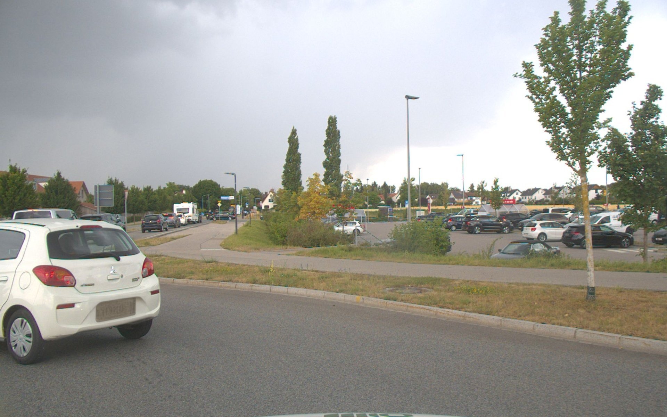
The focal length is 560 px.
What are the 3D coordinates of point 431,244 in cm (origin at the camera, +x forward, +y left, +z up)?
(2102, -349, -139)

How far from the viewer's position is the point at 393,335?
7128 millimetres

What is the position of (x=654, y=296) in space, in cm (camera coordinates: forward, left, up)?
(946, -533, -147)

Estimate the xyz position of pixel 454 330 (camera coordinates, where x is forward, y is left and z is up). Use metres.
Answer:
(7.45, -1.54, -1.59)

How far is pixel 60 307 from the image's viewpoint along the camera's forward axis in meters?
5.62

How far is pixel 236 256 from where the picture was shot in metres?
20.5

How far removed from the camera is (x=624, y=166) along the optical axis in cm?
1668

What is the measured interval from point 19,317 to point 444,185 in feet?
224

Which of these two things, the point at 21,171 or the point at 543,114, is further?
the point at 21,171

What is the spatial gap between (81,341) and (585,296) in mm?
7519

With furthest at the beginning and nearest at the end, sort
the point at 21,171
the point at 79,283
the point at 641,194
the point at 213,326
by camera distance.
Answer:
the point at 21,171 → the point at 641,194 → the point at 213,326 → the point at 79,283

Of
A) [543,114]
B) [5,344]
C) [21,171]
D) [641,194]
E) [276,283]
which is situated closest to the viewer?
[5,344]

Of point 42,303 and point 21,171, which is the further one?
point 21,171

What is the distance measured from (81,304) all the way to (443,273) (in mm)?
9191

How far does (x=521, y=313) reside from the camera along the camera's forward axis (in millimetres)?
8117

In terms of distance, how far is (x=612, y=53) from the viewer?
8458mm

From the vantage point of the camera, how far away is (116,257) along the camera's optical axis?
6.12 meters

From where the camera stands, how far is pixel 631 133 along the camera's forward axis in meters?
17.1

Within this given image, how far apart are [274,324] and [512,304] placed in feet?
12.4

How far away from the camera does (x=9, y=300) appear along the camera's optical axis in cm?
589

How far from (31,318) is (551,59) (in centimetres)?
827

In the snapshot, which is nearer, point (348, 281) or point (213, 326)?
point (213, 326)

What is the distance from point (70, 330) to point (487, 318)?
17.7 ft
